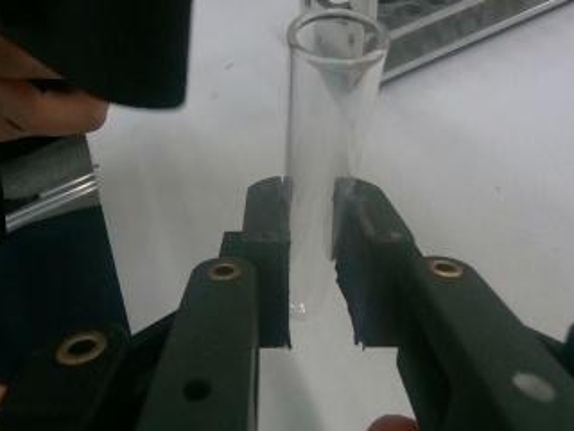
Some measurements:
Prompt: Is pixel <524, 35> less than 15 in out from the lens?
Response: Yes

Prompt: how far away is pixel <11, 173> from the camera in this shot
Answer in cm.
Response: 127.8

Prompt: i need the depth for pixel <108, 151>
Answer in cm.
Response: 28.8

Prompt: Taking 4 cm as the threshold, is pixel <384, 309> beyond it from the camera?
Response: Yes

